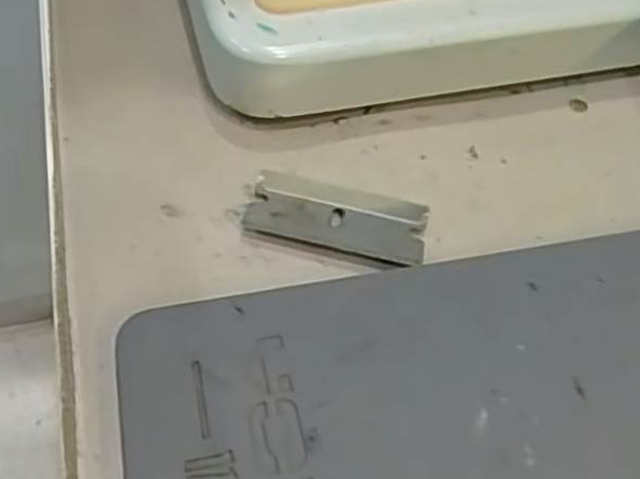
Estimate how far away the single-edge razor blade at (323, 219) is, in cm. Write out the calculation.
Edges: (246, 203), (424, 242)
Real size ~ 4.0 cm
Apparent size = sqrt((424 - 246)**2 + (242 - 203)**2) = 182 px
Focal length ~ 720 px
Depth = focal length * real size / apparent size = 720 * 4.0 / 182 = 15.8 cm
